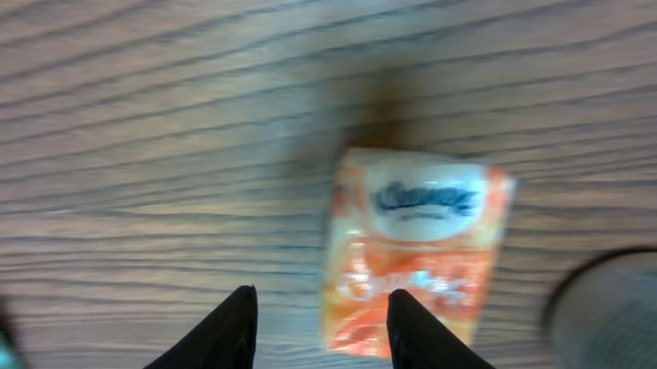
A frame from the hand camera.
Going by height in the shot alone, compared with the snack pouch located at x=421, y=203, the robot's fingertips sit lower.
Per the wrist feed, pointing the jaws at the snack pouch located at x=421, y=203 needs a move up.
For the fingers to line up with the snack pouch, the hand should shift 3.4 cm right.
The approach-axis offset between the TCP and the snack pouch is 3.2 cm.
